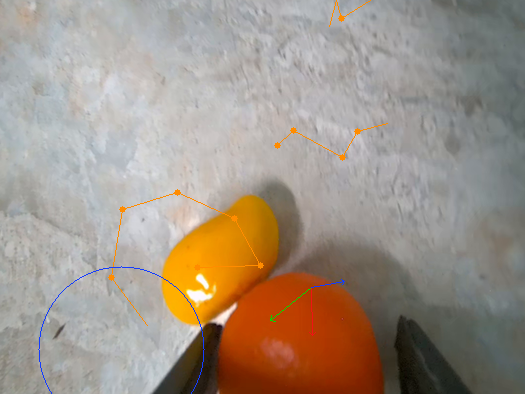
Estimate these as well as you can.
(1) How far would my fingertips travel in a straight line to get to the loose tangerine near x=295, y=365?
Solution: 0.9 inches
